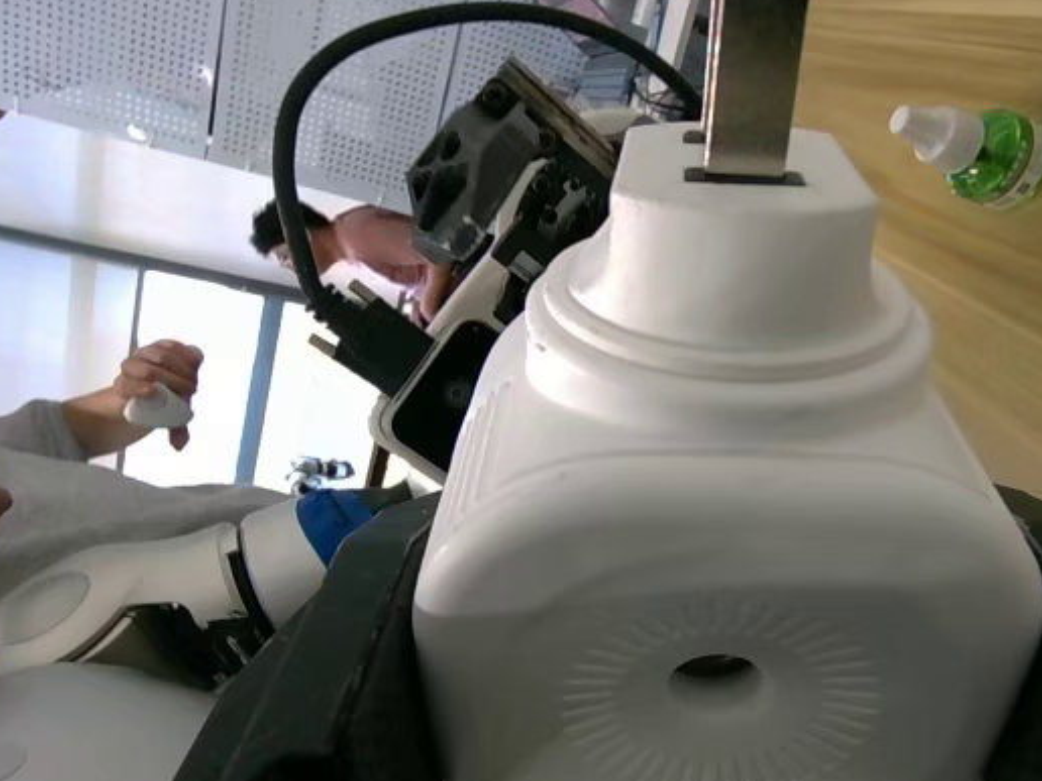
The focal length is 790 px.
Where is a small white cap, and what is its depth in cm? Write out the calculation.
Location: (944, 136)
Endpoints: (890, 120), (980, 150)
Apparent size = √((980 − 890)² + (150 − 120)²) = 95 px
Physical size ≈ 4.3 cm
Distance from the camera = focal length × physical size / apparent size = 790 × 4.3 / 95 = 35.8 cm
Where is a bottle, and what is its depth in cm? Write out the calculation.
Location: (994, 156)
Endpoints: (968, 197), (972, 113)
Apparent size = √((972 − 968)² + (197 − 113)²) = 84 px
Physical size ≈ 3.9 cm
Distance from the camera = focal length × physical size / apparent size = 790 × 3.9 / 84 = 36.7 cm
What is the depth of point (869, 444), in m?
0.066
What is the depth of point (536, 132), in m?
0.206
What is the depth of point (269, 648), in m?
0.066
